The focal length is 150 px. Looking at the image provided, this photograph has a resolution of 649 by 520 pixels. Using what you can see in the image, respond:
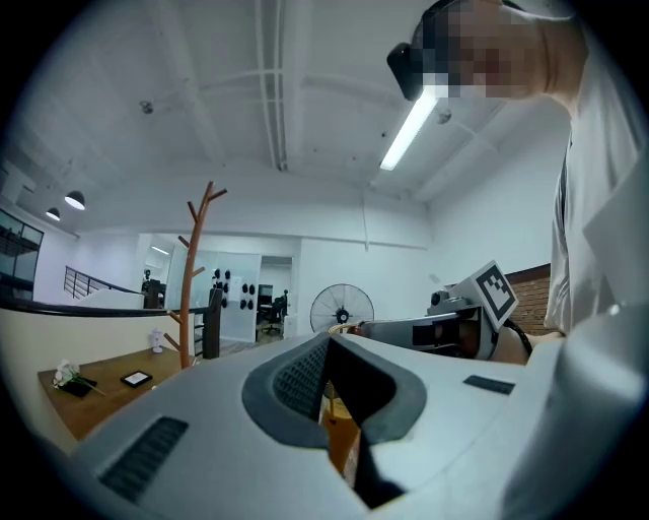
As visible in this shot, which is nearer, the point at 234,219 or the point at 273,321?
the point at 234,219

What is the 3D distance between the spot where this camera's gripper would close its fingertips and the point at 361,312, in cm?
184.5

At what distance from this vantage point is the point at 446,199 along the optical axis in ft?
7.444

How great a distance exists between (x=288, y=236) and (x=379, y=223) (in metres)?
1.523

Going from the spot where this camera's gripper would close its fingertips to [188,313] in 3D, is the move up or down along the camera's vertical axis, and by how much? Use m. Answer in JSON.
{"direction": "down", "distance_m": 0.149}

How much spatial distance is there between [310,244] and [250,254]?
2.442 m

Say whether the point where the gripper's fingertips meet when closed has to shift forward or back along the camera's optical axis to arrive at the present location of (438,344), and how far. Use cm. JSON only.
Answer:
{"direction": "forward", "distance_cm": 3.4}

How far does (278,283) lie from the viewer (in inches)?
198.66

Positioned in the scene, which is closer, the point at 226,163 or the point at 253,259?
the point at 226,163

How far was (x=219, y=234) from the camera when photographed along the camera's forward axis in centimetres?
215.0

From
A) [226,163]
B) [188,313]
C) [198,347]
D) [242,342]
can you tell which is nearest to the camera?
[188,313]

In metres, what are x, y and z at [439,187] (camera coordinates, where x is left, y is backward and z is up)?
(-2.071, -2.275, 1.292)

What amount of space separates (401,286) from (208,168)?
4.120 m

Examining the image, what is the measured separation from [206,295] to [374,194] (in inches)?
185.79

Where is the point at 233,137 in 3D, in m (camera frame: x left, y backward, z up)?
(1.511, -1.901, 1.978)

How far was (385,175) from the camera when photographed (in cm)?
228.8

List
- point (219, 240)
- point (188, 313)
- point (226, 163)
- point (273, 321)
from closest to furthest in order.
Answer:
point (188, 313) → point (226, 163) → point (219, 240) → point (273, 321)

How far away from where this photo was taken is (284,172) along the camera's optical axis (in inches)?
97.30

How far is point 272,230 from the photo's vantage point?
2.200 m

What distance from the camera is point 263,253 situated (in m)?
3.928

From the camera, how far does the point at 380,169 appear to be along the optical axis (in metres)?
2.122

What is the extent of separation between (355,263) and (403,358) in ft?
7.514

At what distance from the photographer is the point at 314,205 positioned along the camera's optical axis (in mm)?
2403

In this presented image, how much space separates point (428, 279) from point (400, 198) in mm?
1626

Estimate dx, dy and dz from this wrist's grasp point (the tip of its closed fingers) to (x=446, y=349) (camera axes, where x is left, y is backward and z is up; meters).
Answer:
(-0.137, -0.030, -0.057)

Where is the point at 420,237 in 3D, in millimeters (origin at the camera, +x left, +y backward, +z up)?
(-1762, -2591, 393)

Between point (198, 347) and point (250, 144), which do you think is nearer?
point (198, 347)
